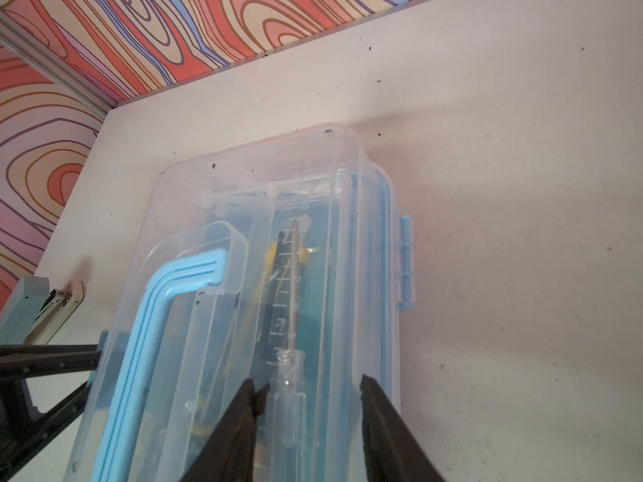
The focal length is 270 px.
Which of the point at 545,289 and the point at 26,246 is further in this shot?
the point at 26,246

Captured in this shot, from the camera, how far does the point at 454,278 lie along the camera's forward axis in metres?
0.203

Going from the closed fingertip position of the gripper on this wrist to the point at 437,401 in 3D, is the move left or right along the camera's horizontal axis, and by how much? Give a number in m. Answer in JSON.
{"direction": "right", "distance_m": 0.082}

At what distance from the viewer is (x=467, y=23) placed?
276mm

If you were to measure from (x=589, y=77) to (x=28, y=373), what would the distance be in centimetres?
41.9

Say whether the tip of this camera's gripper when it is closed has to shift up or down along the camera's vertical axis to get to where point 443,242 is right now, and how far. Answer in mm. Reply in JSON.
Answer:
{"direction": "up", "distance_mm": 49}

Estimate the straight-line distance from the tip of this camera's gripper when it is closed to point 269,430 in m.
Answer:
0.040

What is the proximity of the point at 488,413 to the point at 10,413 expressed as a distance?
28.4 centimetres

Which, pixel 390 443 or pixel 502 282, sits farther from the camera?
pixel 502 282

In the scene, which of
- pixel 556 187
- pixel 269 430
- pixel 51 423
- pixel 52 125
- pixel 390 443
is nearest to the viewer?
pixel 390 443

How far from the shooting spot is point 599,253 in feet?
0.586

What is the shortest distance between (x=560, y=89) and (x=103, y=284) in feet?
1.785

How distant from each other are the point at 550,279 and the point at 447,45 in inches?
8.95

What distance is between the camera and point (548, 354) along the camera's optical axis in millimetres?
171

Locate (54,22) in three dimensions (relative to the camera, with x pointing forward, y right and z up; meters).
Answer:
(0.443, -0.470, 0.362)

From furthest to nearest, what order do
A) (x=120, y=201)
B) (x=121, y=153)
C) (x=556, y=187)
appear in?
(x=121, y=153) → (x=120, y=201) → (x=556, y=187)

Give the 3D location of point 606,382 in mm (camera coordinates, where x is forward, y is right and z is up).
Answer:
(159, 156, -73)

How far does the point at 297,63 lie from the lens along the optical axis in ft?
1.185

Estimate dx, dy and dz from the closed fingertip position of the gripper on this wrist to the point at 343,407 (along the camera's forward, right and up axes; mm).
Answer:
(12, 15, -11)

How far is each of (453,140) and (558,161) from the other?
2.82 inches

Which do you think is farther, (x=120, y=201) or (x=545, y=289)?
(x=120, y=201)

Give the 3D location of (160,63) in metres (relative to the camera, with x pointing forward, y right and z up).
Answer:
(0.483, -0.301, 0.311)

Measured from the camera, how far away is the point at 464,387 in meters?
0.180

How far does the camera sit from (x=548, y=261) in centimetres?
18.7

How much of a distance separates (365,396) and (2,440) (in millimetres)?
202

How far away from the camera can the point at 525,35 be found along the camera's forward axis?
24.9 centimetres

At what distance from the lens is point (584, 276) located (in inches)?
6.98
